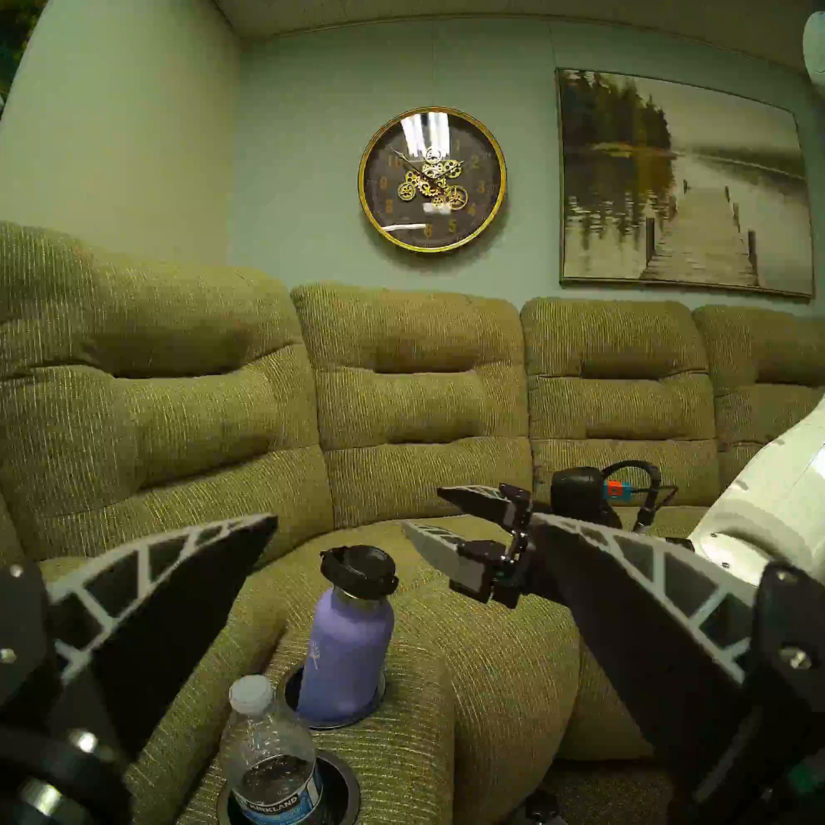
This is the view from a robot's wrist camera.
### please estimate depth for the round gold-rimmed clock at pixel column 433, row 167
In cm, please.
Roughly 158.1 cm

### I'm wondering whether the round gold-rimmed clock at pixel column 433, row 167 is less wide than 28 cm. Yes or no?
No

